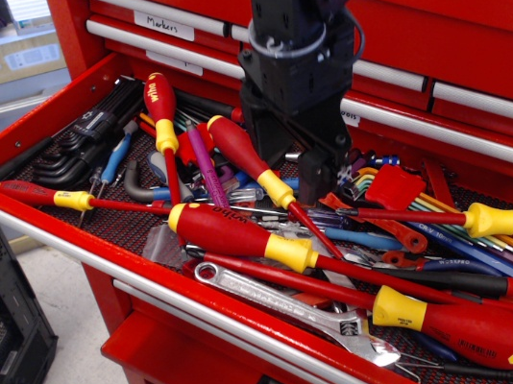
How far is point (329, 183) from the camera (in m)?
0.361
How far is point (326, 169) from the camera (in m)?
0.330
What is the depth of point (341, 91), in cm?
33.2
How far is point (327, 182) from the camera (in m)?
0.358
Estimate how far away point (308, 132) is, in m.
0.316
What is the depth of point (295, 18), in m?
0.273
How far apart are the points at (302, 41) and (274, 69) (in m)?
0.026
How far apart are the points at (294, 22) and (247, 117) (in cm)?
10.2
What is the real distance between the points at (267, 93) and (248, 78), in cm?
3.5
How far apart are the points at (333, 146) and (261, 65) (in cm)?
6.0
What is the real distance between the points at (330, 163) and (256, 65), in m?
0.077
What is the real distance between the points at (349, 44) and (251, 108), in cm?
7.8
